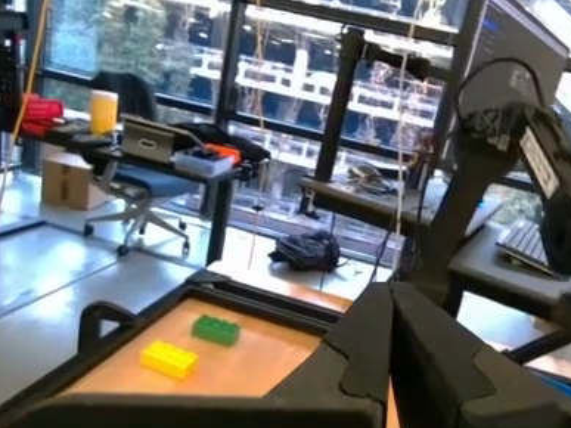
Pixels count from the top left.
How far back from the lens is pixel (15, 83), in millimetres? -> ~2248 millimetres
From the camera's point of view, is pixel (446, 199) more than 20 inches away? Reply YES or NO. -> YES
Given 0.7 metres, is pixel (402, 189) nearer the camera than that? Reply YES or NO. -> NO
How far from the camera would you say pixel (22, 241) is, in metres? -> ~3.044 metres
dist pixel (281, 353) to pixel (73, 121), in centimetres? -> ~209.9 centimetres
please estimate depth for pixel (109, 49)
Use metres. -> ~3.899 metres
